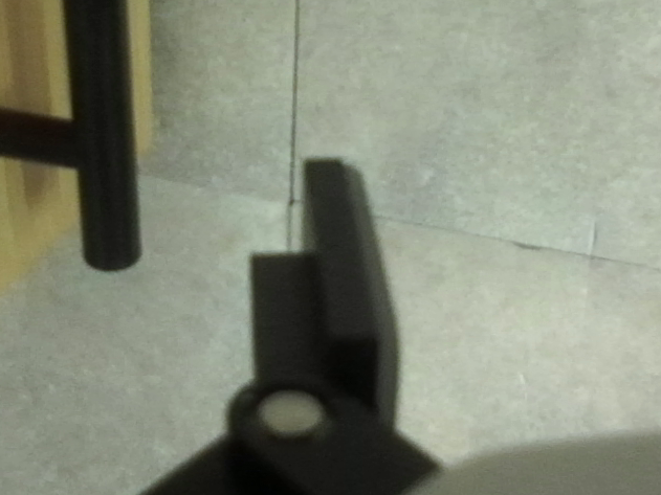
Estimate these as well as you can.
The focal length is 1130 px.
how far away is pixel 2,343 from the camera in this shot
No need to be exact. The z-distance from the camera to pixel 2,343 is 377 mm.
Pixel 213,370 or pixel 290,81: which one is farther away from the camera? Of pixel 213,370 and pixel 290,81, the more remote from the camera is pixel 213,370.
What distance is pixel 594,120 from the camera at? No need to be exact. Pixel 594,120 lies at roughly 277 mm from the camera.
